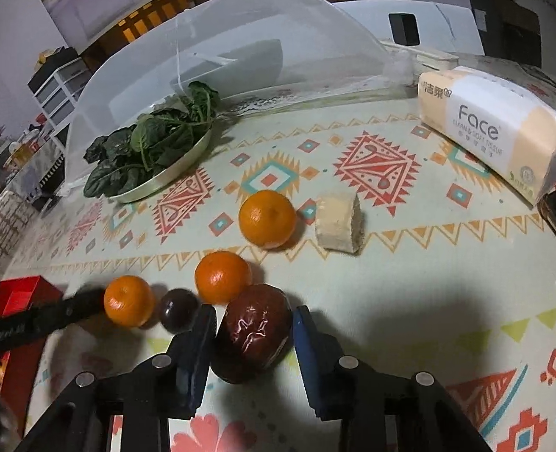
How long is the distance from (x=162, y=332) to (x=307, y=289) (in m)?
0.097

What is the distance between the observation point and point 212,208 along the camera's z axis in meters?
0.218

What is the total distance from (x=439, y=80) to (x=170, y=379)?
0.863 ft

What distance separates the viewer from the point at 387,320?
0.118 meters

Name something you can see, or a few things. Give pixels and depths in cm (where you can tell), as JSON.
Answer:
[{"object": "white mesh food cover", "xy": [239, 37]}, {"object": "wrinkled dark red date", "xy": [256, 333], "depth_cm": 10.5}, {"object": "tissue pack", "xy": [493, 130]}, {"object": "patterned tablecloth", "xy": [425, 312], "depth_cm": 11.3}]

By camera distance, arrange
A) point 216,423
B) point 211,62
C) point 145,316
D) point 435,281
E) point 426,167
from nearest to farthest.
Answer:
1. point 216,423
2. point 435,281
3. point 145,316
4. point 426,167
5. point 211,62

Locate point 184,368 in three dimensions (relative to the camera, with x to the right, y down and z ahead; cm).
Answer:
(-2.9, 4.5, 6.9)

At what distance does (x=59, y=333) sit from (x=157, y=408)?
22.4 cm

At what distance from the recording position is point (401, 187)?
0.173m

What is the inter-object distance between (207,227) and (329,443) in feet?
0.568

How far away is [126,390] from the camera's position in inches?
2.16

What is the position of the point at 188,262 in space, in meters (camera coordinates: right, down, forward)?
(-0.066, 0.027, 0.184)

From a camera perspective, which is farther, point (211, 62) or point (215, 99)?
point (211, 62)

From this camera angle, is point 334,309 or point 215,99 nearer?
point 334,309

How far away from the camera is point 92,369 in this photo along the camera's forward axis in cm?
13.8

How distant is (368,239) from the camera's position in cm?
15.3

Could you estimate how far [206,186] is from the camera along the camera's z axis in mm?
245

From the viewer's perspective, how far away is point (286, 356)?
0.120 meters
